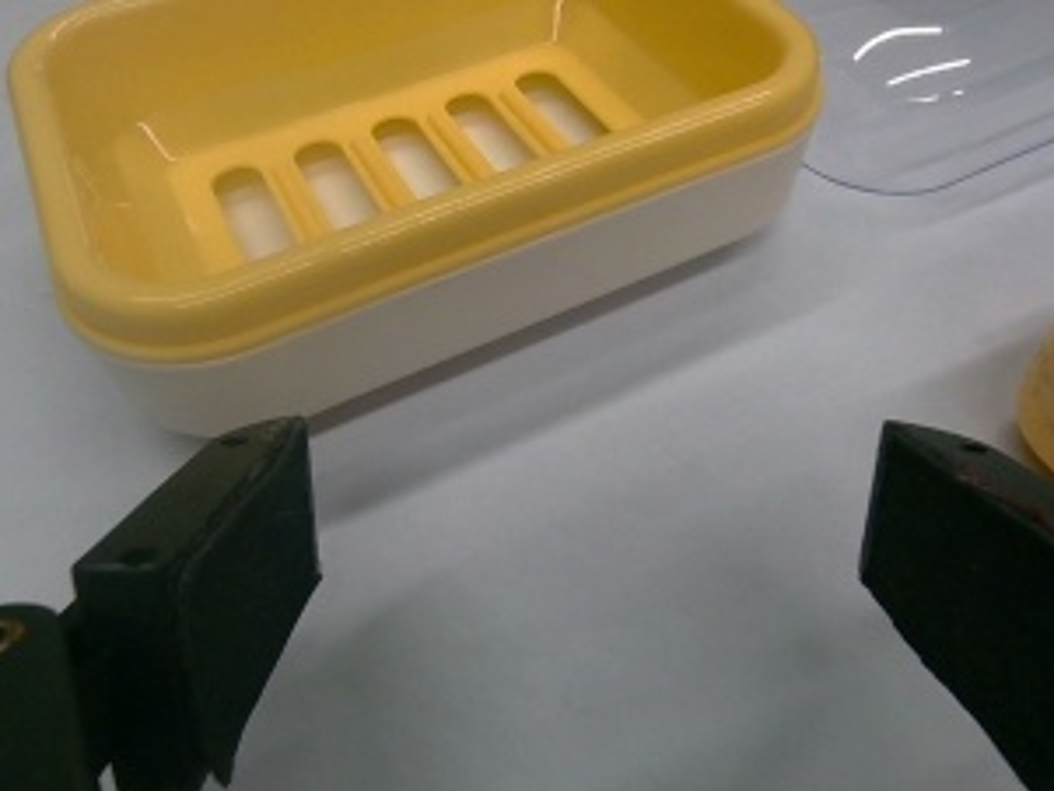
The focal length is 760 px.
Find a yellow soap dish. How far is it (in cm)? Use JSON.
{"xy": [351, 180], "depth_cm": 15.9}
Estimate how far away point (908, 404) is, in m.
0.130
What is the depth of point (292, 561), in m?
0.086
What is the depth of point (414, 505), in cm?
12.1
